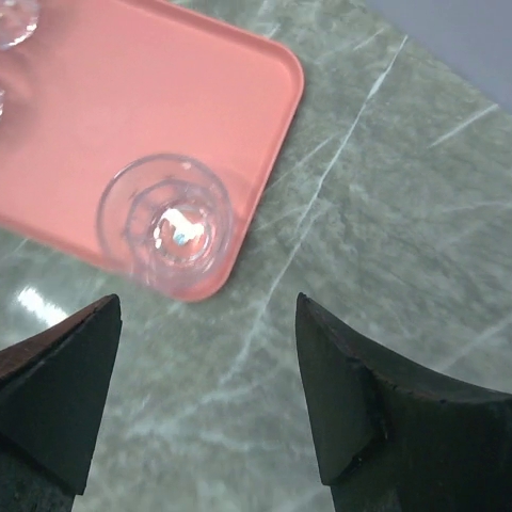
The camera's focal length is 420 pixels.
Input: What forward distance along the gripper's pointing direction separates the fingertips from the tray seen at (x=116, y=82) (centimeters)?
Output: 25.1
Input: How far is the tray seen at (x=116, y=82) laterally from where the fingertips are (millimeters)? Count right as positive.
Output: -84
